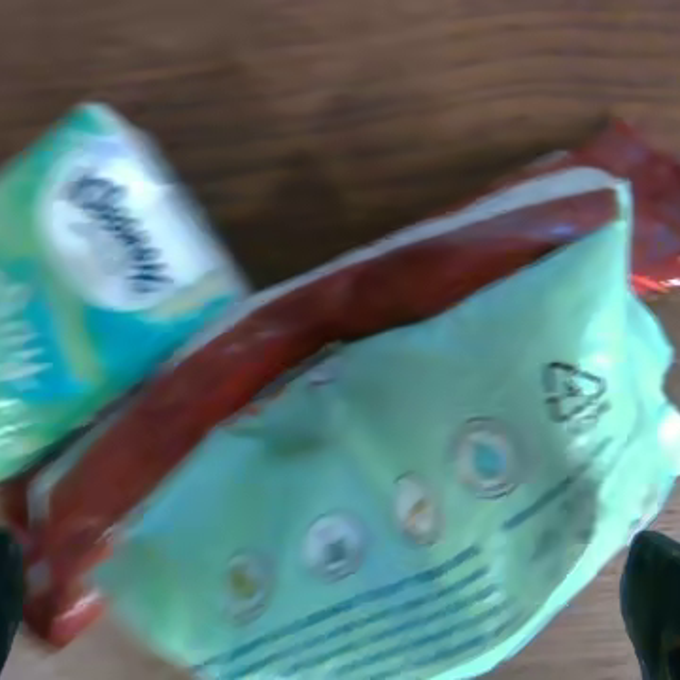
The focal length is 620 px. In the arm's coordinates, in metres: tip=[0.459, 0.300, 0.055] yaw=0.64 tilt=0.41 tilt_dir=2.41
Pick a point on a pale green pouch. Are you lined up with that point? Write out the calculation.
Pale green pouch: at (456, 471)
Where the gripper would land: (322, 543)
Gap right in the image ~ 0.022 m
Gap up in the image ~ 0.014 m
Image right, in the arm's axes = (cos(yaw), sin(yaw)) = (cos(0.64), sin(0.64)) = (0.802, 0.597)
Image up, in the arm's axes = (-sin(yaw), cos(yaw)) = (-0.597, 0.802)
Move = gap right * image right + gap up * image up = 0.022 * (0.802, 0.597) + 0.014 * (-0.597, 0.802) = (0.009, 0.024) m
Goal = tip + move = (0.459, 0.300) + (0.009, 0.024) = (0.468, 0.324) m
Distance to move = sqrt(0.009**2 + 0.024**2) = 0.026 m
Lined up (within 0.02 m)? 0.026 >= 0.02, so no
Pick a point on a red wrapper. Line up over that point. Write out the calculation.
Red wrapper: at (269, 350)
Where the gripper would land: (322, 543)
Gap right in the image ~ -0.013 m
Gap up in the image ~ 0.032 m
Image right, in the arm's axes = (cos(yaw), sin(yaw)) = (cos(0.64), sin(0.64)) = (0.802, 0.597)
Image up, in the arm's axes = (-sin(yaw), cos(yaw)) = (-0.597, 0.802)
Move = gap right * image right + gap up * image up = -0.013 * (0.802, 0.597) + 0.032 * (-0.597, 0.802) = (-0.030, 0.018) m
Goal = tip + move = (0.459, 0.300) + (-0.030, 0.018) = (0.429, 0.318) m
Distance to move = sqrt((-0.030)**2 + 0.018**2) = 0.035 m
Lined up before the move (within 0.02 m)? 0.035 >= 0.02, so no
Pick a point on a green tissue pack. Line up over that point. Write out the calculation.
Green tissue pack: at (31, 284)
Where the gripper would land: (322, 543)
Gap right in the image ~ -0.065 m
Gap up in the image ~ 0.045 m
Image right, in the arm's axes = (cos(yaw), sin(yaw)) = (cos(0.64), sin(0.64)) = (0.802, 0.597)
Image up, in the arm's axes = (-sin(yaw), cos(yaw)) = (-0.597, 0.802)
Move = gap right * image right + gap up * image up = -0.065 * (0.802, 0.597) + 0.045 * (-0.597, 0.802) = (-0.079, -0.003) m
Goal = tip + move = (0.459, 0.300) + (-0.079, -0.003) = (0.380, 0.297) m
Distance to move = sqrt((-0.079)**2 + (-0.003)**2) = 0.079 m
Lined up before the move (within 0.02 m)? 0.079 >= 0.02, so no
